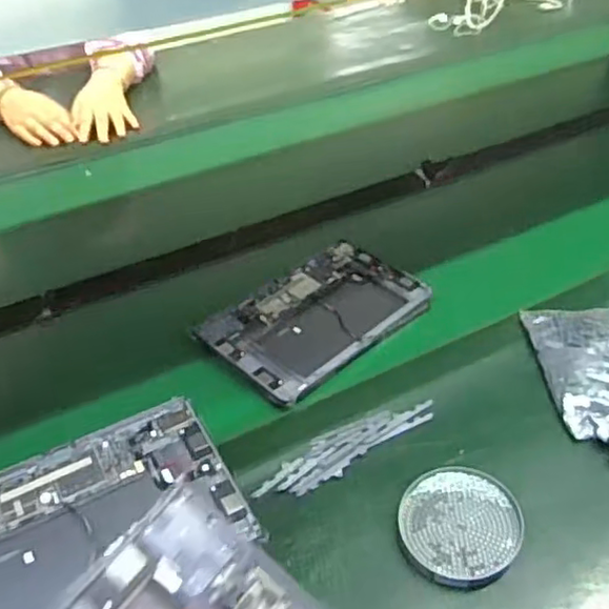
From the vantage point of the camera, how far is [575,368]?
0.71 meters

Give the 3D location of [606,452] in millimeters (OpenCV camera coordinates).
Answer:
(309, 151, 658)

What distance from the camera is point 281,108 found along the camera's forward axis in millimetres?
1244

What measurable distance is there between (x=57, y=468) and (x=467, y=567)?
364 mm

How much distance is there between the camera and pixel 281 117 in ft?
4.10

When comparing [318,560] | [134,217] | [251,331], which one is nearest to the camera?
[318,560]

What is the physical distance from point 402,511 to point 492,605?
0.377ft

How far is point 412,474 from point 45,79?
1108 millimetres

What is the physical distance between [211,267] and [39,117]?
377 mm

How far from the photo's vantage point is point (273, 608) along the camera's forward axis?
0.38 metres

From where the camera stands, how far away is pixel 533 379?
28.56 inches

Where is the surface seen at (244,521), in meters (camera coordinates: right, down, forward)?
(-0.047, 0.173, 0.536)

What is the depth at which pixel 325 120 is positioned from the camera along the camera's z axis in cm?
125.5

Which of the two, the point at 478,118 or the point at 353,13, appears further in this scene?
the point at 353,13

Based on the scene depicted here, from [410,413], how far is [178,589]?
38.7 cm

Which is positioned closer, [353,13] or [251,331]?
[251,331]

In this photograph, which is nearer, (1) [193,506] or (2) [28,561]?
(1) [193,506]

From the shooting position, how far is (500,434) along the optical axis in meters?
0.68

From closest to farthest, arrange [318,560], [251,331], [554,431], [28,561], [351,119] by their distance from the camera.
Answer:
[28,561] < [318,560] < [554,431] < [251,331] < [351,119]

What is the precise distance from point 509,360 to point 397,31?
3.153 ft

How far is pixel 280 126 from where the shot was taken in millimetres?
1256

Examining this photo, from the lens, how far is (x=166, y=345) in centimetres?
106.4

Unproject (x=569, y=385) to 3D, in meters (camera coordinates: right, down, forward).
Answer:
(0.284, 0.086, 0.699)
